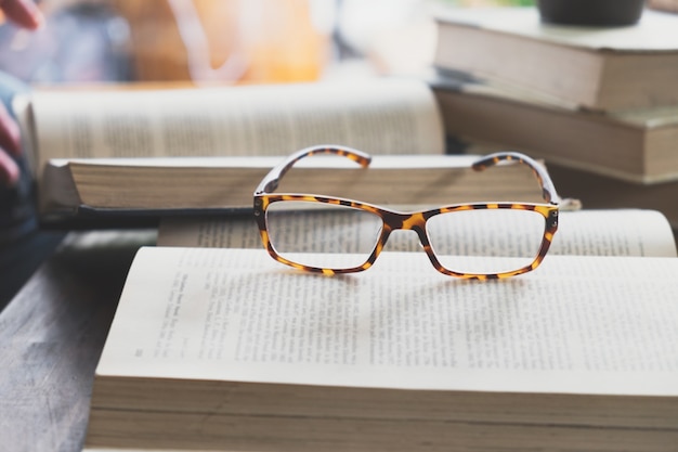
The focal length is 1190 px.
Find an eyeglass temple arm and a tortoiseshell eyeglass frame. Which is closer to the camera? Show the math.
Eyeglass temple arm: at (307, 153), depth ≈ 59.0 cm
Tortoiseshell eyeglass frame: at (406, 218), depth ≈ 52.8 cm
Comparison: 52.8 < 59.0
Closer to the camera: tortoiseshell eyeglass frame
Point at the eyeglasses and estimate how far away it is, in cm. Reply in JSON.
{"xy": [434, 229], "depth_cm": 56.5}
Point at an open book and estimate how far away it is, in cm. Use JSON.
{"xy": [206, 131], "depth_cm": 64.3}
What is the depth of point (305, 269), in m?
0.518
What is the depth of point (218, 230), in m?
0.570
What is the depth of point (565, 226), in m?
0.566
